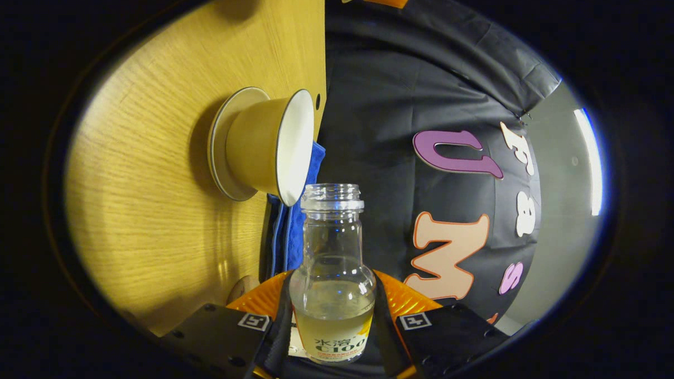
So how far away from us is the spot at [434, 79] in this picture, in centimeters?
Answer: About 59.5 cm.
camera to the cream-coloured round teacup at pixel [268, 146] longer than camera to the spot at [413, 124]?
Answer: No.
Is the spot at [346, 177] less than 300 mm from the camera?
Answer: No.
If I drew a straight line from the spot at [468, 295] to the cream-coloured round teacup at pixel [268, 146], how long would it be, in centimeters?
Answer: About 78.6 cm.
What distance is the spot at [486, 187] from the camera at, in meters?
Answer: About 0.500 m.
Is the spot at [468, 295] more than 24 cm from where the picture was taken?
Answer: Yes.
